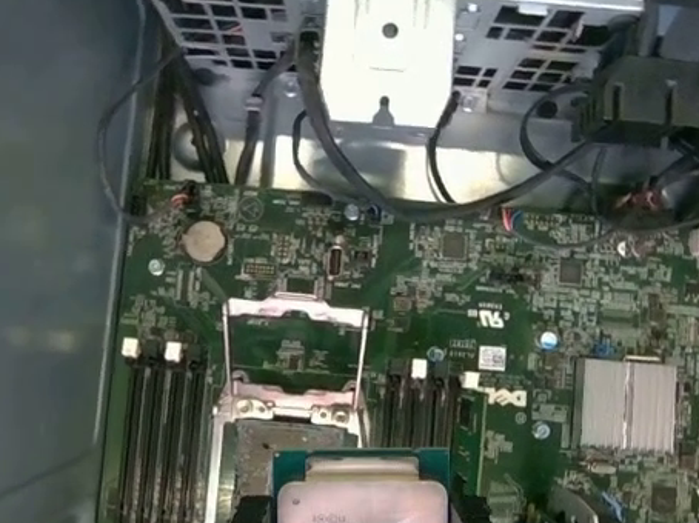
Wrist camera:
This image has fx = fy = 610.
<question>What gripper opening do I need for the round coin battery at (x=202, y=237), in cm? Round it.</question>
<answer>2</answer>
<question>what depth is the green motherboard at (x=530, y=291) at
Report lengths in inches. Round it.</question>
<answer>12</answer>
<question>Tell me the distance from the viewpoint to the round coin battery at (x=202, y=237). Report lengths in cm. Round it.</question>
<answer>30</answer>
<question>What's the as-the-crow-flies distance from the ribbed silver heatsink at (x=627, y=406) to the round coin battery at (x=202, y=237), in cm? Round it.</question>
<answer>22</answer>
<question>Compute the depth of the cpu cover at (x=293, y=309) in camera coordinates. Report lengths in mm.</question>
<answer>300</answer>
